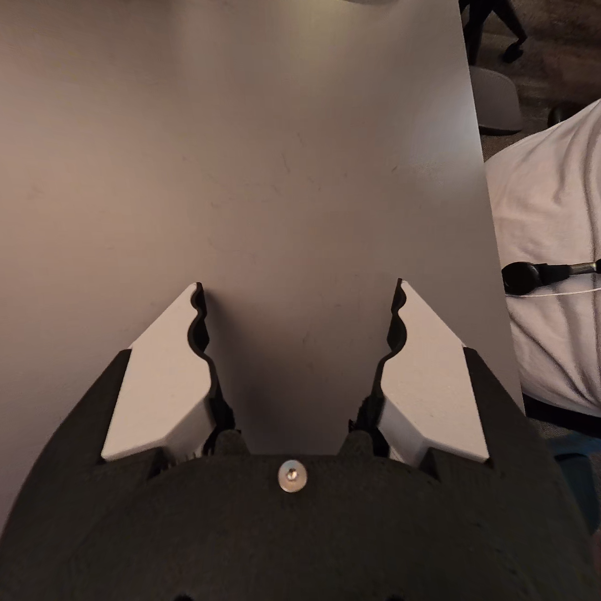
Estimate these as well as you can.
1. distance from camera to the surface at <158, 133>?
Close to 16.0cm.
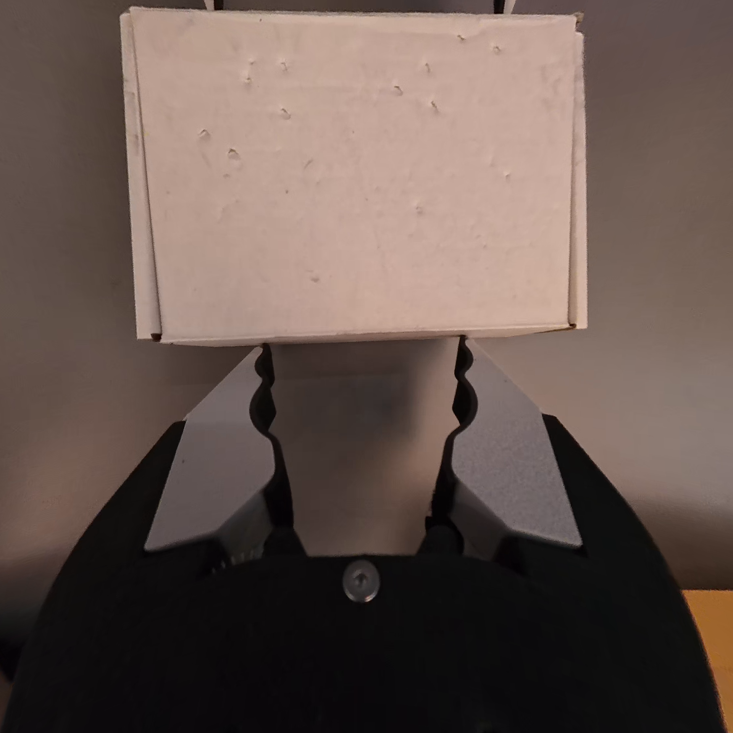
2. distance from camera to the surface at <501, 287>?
Close to 11.0cm.
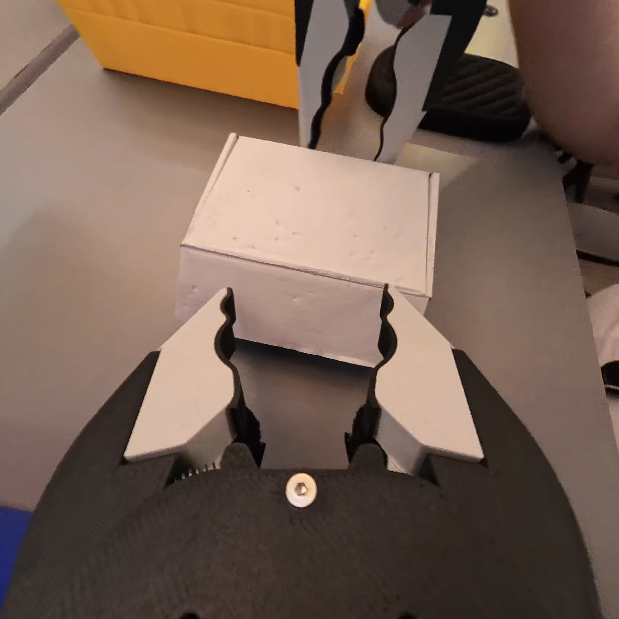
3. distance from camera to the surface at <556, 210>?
Close to 25.6cm.
